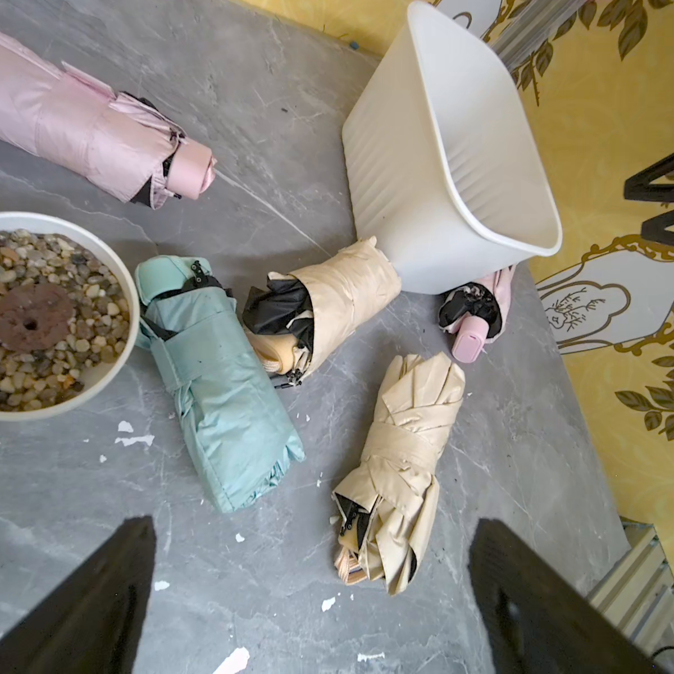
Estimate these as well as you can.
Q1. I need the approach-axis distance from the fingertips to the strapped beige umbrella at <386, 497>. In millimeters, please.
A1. 136 millimeters or so.

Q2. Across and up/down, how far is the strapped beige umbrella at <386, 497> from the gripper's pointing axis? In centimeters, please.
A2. You'd move 5.9 centimeters to the right and 14.6 centimeters down.

